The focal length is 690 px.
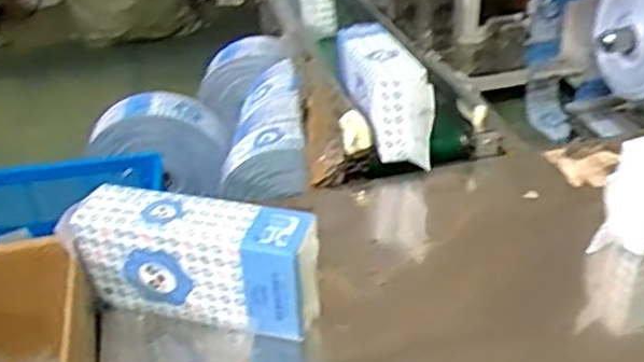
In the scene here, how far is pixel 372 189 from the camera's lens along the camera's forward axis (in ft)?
4.214

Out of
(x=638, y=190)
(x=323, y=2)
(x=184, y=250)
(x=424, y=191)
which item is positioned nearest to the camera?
(x=184, y=250)

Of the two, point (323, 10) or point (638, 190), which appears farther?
point (323, 10)

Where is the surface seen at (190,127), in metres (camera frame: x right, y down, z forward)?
(-0.426, -0.172, 2.221)

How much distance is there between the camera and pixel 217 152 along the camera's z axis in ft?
7.550

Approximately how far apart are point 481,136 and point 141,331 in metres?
0.693

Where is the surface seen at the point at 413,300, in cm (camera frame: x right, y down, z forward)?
(13.7, 17.9, 103.6)

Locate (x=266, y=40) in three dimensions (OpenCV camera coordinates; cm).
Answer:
(-20.0, -50.6, 248.4)

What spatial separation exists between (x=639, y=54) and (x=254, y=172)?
4.200 feet

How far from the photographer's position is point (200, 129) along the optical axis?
2.241m

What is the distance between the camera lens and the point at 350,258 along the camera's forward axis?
3.625ft

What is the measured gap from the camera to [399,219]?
133.3 cm

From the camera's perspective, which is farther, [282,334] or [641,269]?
[641,269]

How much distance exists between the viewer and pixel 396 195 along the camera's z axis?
1296 millimetres

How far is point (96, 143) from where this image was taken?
6.972 ft

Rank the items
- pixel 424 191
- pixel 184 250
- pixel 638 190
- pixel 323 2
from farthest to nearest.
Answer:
pixel 323 2 > pixel 424 191 > pixel 638 190 > pixel 184 250

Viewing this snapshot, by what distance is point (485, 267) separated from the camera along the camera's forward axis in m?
1.050

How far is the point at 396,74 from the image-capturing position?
3.881 feet

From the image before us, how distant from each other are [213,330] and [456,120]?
77.7 cm

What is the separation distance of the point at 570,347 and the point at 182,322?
0.584 meters

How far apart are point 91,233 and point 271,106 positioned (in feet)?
4.317

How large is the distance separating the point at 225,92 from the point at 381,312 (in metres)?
1.664
